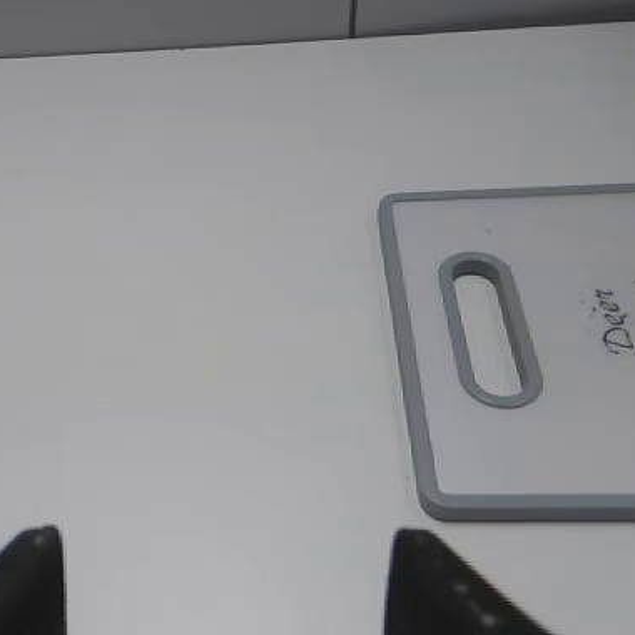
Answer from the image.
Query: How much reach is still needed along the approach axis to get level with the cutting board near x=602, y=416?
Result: Close to 26.2 centimeters.
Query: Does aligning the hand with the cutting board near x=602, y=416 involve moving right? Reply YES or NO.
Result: YES
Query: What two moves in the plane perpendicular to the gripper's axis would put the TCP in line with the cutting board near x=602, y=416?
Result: Move the gripper 18.4 centimeters to the right and 8.6 centimeters down.
